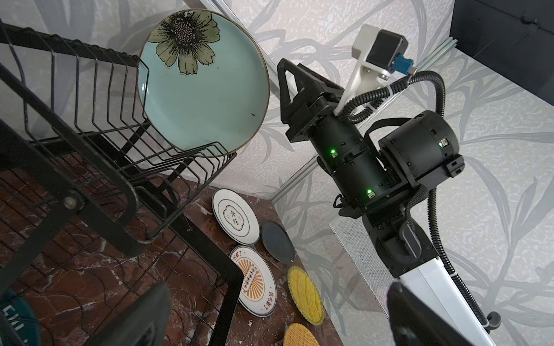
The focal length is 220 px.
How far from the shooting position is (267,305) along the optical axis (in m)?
0.574

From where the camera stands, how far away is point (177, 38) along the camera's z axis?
32.0 cm

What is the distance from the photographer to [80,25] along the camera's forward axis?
34.3 cm

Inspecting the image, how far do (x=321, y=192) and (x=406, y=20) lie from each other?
640mm

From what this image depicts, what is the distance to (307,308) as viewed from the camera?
69.9 cm

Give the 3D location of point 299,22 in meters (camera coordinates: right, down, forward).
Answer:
(0.053, -0.332, 0.508)

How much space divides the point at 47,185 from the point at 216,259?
1.268 feet

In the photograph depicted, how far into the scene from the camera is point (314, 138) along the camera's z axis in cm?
27.0

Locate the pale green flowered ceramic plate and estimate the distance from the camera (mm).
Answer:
(202, 77), 340 mm

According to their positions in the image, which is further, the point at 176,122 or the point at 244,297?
the point at 244,297

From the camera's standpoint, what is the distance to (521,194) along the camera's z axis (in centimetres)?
64.7

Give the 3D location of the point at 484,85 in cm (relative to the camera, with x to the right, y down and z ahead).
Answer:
(72.7, -28.7, 74.6)

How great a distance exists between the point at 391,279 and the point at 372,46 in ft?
2.372

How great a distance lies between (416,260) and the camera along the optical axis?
0.242 m

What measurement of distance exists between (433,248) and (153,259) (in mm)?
463

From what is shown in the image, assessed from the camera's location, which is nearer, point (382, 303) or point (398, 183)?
point (398, 183)

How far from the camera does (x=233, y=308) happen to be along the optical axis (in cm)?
41.7

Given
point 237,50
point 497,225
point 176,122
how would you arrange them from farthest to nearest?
point 497,225 > point 176,122 > point 237,50
